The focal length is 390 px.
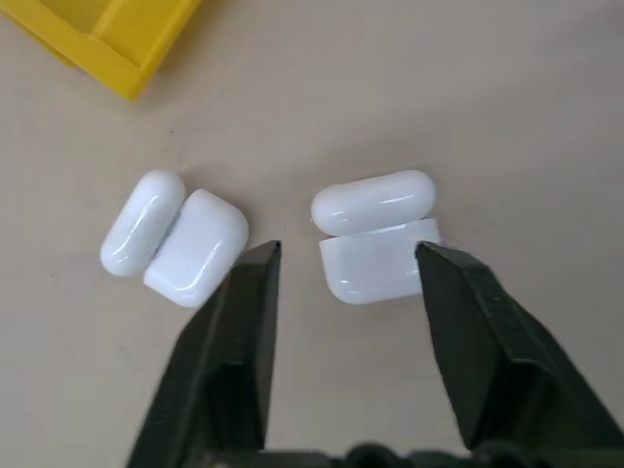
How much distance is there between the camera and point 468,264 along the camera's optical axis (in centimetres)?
7.8

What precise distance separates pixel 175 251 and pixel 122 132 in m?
0.070

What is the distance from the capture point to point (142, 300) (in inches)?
6.95

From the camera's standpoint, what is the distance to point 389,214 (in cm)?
15.0

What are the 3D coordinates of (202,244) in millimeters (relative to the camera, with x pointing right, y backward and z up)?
(-46, -160, -4)

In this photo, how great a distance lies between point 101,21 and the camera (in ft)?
0.493

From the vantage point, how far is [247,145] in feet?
0.593

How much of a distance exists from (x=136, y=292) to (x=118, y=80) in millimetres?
93

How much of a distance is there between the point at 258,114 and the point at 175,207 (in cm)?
5.9

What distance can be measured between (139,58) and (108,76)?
1.5 centimetres

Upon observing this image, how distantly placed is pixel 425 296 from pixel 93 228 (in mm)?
158

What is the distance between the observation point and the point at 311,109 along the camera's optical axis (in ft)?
0.586

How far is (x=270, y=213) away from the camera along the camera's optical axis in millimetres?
177

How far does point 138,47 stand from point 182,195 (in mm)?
63

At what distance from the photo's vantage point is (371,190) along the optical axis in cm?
15.1

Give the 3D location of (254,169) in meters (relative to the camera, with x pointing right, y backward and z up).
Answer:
(-0.027, -0.180, 0.031)

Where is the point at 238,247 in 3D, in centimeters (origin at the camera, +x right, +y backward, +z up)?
(-3.1, -16.4, -0.5)

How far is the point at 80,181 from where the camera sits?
18.3 centimetres
